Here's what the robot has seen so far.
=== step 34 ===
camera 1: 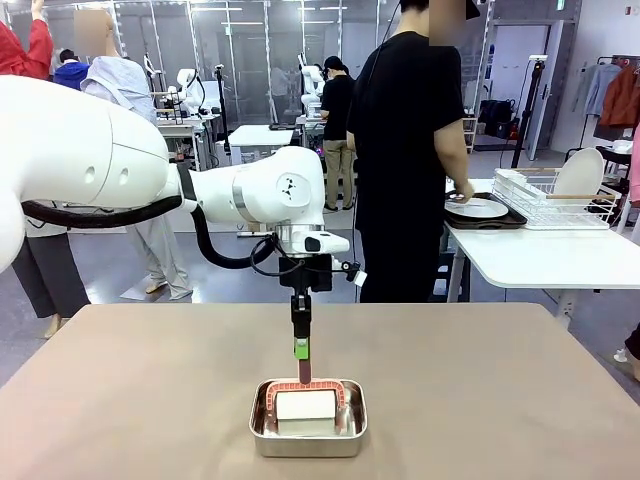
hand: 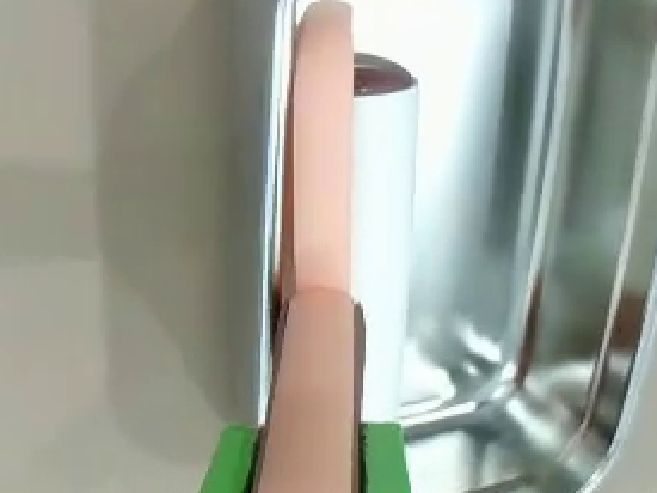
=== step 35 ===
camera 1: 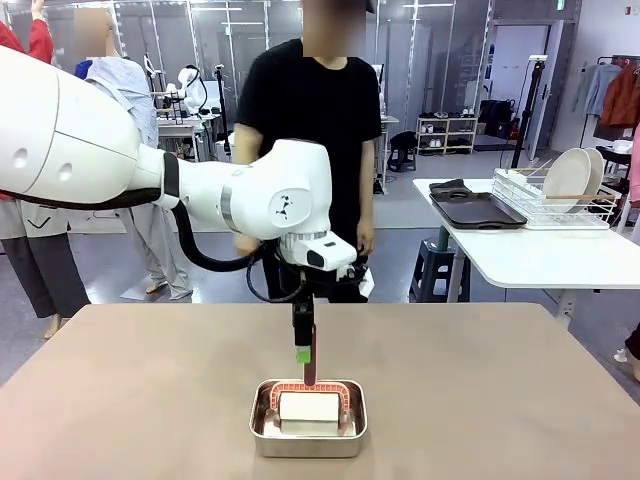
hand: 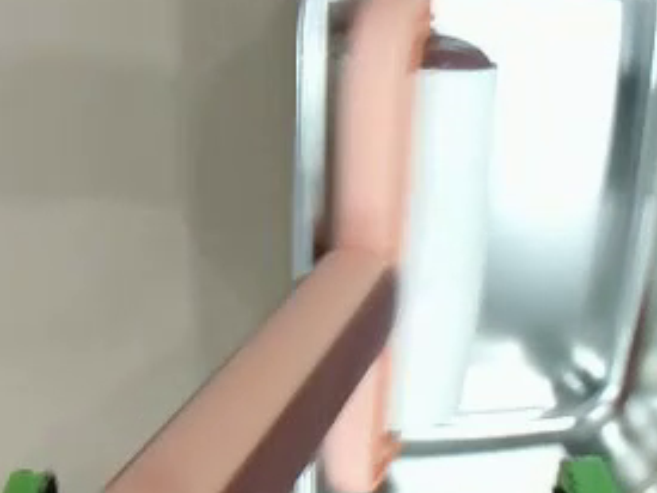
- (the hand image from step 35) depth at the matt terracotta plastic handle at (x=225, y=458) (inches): 5
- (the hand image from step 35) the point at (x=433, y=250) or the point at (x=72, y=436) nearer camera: point at (x=433, y=250)
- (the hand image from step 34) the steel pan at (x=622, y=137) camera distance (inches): 10
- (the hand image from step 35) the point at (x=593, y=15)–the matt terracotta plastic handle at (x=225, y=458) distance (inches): 7
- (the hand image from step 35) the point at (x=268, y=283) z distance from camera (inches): 10
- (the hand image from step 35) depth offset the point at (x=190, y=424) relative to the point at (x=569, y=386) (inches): -6
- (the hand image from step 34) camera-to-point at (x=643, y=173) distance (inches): 10
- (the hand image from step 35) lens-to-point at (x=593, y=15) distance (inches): 10
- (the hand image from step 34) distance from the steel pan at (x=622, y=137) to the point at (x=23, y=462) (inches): 8
